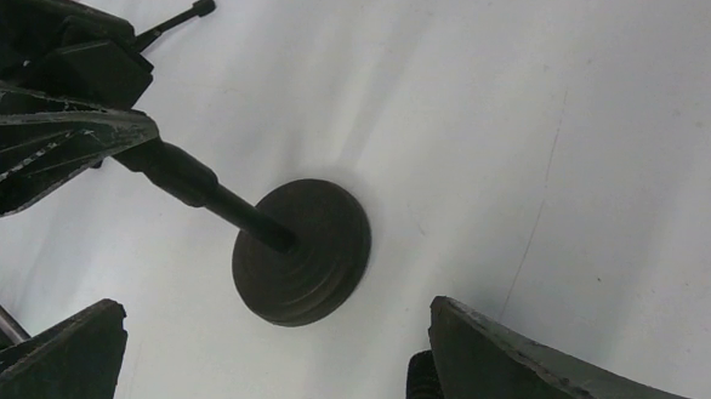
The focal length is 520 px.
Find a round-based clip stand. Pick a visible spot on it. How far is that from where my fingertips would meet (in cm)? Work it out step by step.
Where the fingertips would meet: at (276, 308), depth ≈ 14.9 cm
Round-based clip stand: at (297, 281), depth ≈ 36.6 cm
Forward = object depth - fingertip depth = 36.6 - 14.9 = 21.7 cm
Right of the fingertips ≈ 1.4 cm
Down from the fingertips ≈ 0.6 cm
Straight-line distance = √(forward² + right² + down²) = √(21.7² + 1.4² + 0.6²) = 21.8 cm
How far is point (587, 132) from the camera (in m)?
0.30
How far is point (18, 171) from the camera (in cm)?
21.9
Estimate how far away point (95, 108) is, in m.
0.22
